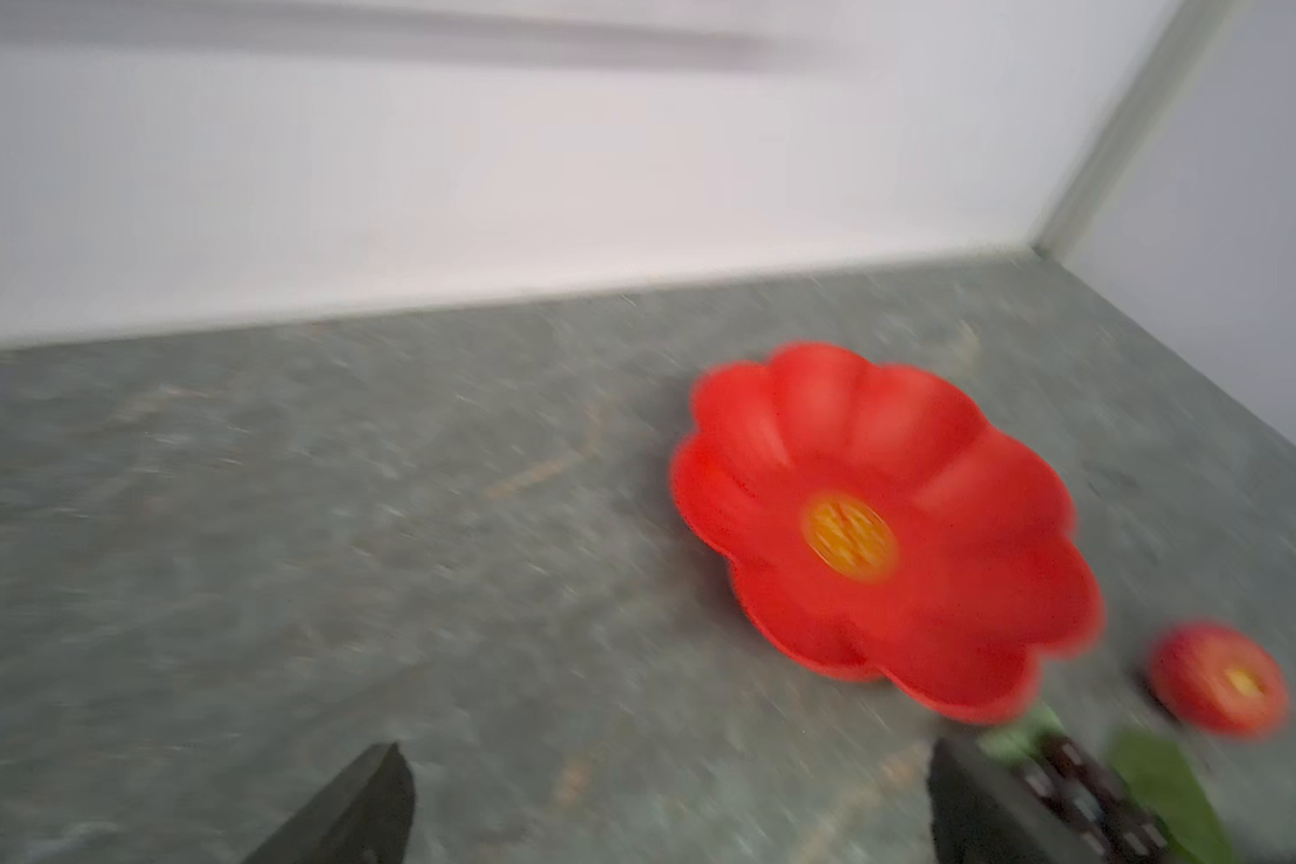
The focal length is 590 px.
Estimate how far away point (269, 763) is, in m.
0.266
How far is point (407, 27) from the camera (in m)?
0.395
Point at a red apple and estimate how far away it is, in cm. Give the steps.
Position in the image: (1213, 676)
Edges: (1204, 728), (1236, 631)
Size in the image = √((1236 - 1204)² + (728 - 631)²) = 102 px
True size ≈ 5.3 cm
Distance = focal length · true size / size in the image = 590 · 5.3 / 102 = 30.7 cm
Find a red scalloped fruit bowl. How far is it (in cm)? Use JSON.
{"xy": [887, 523], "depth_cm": 40.3}
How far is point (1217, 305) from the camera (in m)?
0.612
